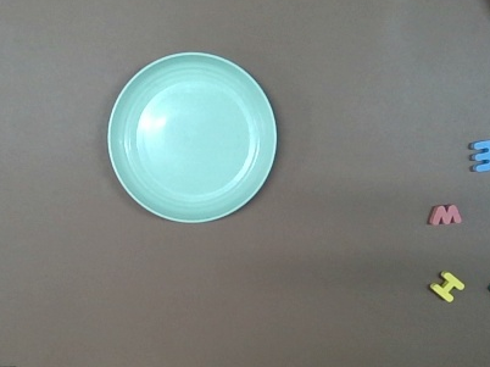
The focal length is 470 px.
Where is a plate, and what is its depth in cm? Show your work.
Pixel: (191, 138)
Edges: (192, 53), (192, 222)
Span in the image = 222 - 53 = 169 px
Physical span ~ 19.9 cm
Depth = focal length * physical span / span in the image = 470 * 19.9 / 169 = 55.3 cm
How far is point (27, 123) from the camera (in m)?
0.585
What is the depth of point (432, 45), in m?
0.561
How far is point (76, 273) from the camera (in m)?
0.614
